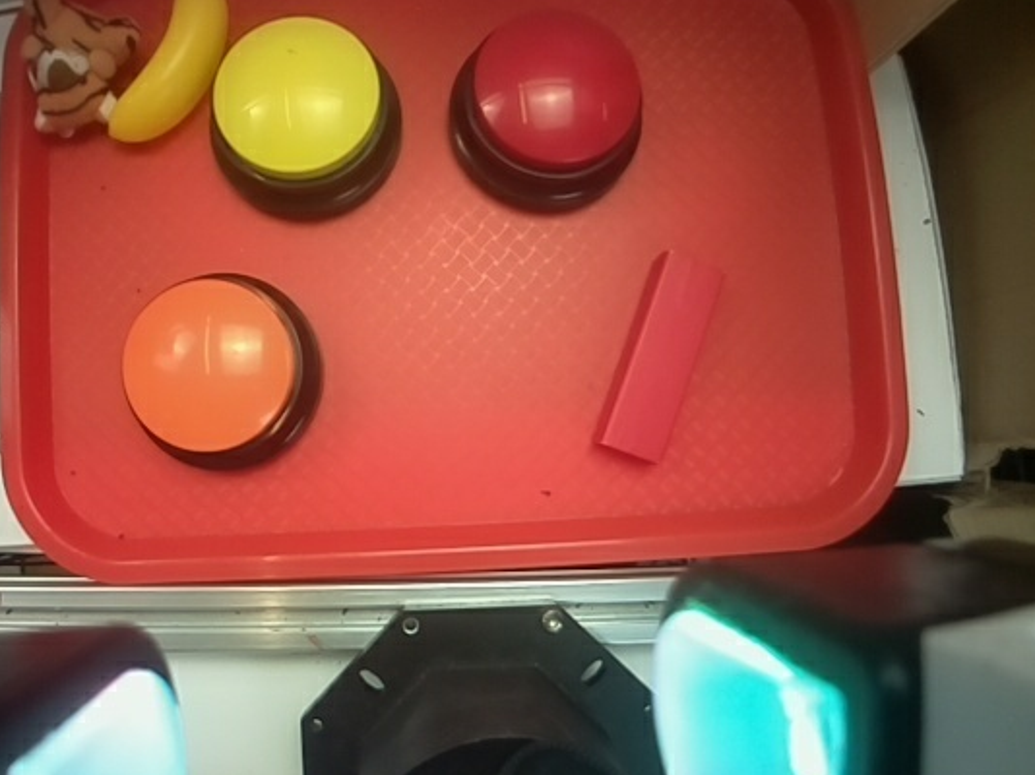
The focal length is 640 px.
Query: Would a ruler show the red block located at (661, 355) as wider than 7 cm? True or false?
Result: False
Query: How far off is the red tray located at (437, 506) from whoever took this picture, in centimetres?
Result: 29.6 cm
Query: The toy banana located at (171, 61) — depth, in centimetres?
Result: 28.3 cm
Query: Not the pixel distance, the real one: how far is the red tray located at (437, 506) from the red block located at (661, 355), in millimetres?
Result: 123 mm
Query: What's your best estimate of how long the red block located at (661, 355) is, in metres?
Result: 0.092 m
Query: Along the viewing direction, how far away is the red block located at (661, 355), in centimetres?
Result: 28.7 cm
